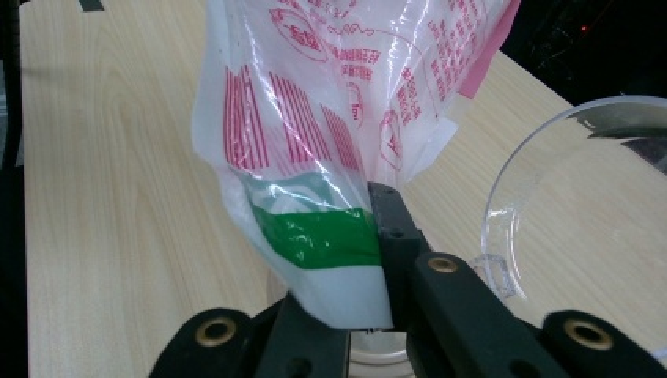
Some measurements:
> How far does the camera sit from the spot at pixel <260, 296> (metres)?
Approximately 0.220 m
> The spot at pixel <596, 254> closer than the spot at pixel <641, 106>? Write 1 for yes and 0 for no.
0
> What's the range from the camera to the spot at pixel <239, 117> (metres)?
Approximately 0.077 m
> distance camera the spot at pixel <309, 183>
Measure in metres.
Approximately 0.073 m
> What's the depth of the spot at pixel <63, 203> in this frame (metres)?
Approximately 0.235 m
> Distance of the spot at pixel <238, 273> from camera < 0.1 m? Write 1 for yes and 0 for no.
0
